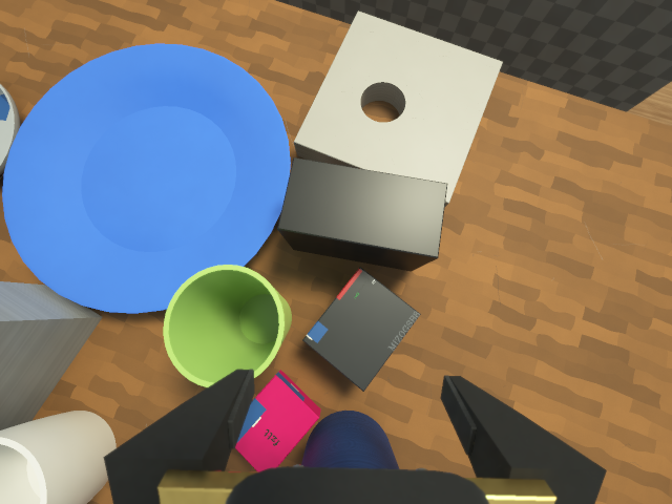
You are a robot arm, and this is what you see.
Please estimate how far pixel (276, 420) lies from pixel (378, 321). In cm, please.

10.7

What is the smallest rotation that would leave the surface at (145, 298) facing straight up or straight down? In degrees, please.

21

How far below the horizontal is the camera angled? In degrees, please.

80

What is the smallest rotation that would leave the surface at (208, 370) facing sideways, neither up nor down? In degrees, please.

6

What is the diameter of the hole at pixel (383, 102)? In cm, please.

4.0

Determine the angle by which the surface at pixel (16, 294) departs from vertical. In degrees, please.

0

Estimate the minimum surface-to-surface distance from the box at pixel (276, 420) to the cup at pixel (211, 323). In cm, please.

1.8

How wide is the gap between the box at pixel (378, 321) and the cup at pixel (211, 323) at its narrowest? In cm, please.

1.2

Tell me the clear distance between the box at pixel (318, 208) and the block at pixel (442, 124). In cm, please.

1.0

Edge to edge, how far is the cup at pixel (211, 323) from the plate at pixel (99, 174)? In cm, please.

1.5

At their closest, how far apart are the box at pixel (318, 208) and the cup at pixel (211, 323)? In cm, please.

3.3

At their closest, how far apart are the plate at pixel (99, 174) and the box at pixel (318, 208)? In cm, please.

1.2

